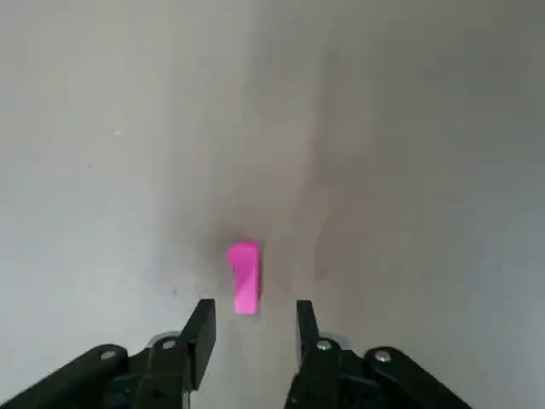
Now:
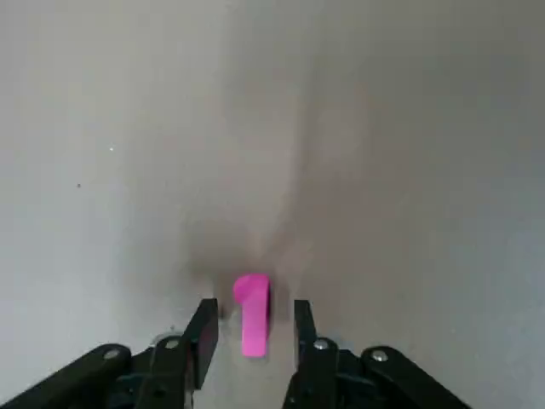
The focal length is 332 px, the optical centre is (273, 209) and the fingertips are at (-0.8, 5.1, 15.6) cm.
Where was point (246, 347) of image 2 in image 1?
[238, 305]
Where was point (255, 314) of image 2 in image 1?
[246, 275]
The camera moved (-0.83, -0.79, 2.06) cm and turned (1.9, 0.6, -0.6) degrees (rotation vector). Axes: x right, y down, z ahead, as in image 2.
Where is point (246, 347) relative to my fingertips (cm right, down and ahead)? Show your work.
In image 1: (238, 305)
Lens distortion: small
With the camera's turn undone = (238, 305) rotated by (-1.9, -0.6, 0.6) degrees = (233, 317)
Shift in y = 317 − 347 = -30 px
Pixels from centre = 317 − 209 = 108 px
Depth = (focal length × move down − pixels from centre × move ahead) ÷ shift = (332 × (-0.79) − 108 × 2.06) ÷ (-30) = (-262.28 − 222.48) ÷ (-30) = -484.76 ÷ (-30) = 16.2 cm
Right of the camera = (x − centre x) × depth ÷ focal length = (246 − 273) × 16.2 ÷ 332 = -1.3 cm
Down from the camera = (y − centre y) × depth ÷ focal length = (347 − 209) × 16.2 ÷ 332 = 6.7 cm
Offset = (right, down, depth) − fingertips = (-1.3, 6.7, 16.2) − (-0.8, 5.1, 15.6) = (-0.5, 1.6, 0.6) cm
Would closing now pinch that exact spot? maybe
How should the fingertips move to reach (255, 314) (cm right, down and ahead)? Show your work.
In image 1: (246, 275)
Lens distortion: small
With the camera's turn undone = (246, 275) rotated by (-1.9, -0.6, 0.6) degrees = (242, 286)
Shift in y = 286 − 314 = -28 px
Pixels from centre = 286 − 209 = 77 px
Depth = (focal length × move down − pixels from centre × move ahead) ÷ shift = (332 × (-0.79) − 77 × 2.06) ÷ (-28) = (-262.28 − 158.62) ÷ (-28) = -420.9 ÷ (-28) = 15.0 cm
Right of the camera = (x − centre x) × depth ÷ focal length = (255 − 273) × 15.0 ÷ 332 = -0.8 cm
Down from the camera = (y − centre y) × depth ÷ focal length = (314 − 209) × 15.0 ÷ 332 = 4.7 cm
Offset = (right, down, depth) − fingertips = (-0.8, 4.7, 15.0) − (-0.8, 5.1, 15.6) = (0.0, -0.4, -0.6) cm
Would closing now pinch that exact spot? yes
